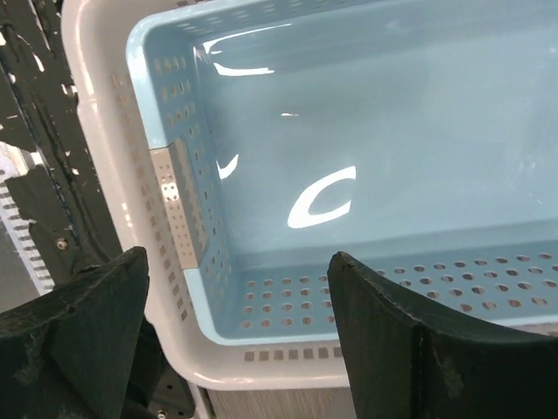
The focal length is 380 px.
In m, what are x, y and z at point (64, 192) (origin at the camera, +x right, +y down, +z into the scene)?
(-0.190, -0.015, 0.317)

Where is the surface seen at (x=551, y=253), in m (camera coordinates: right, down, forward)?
(0.205, 0.033, 0.301)

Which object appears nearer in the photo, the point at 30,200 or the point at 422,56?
the point at 422,56

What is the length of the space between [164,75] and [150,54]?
0.02m

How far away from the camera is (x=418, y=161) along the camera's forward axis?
0.30 m

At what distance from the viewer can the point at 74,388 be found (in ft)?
0.27

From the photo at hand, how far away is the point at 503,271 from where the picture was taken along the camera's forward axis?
29.2cm

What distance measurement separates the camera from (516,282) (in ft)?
0.91

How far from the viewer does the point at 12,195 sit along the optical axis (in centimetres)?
31.6

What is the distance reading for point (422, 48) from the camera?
268 millimetres

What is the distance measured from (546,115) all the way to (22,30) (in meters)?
0.39

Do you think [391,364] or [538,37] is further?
[538,37]

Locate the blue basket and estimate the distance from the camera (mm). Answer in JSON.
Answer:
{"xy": [403, 131], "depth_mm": 292}

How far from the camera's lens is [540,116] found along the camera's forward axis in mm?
284

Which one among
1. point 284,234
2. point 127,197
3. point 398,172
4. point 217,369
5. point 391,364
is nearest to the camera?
point 391,364

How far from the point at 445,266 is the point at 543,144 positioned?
0.372ft

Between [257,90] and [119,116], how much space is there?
0.379 ft

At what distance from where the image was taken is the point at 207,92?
28.4 centimetres
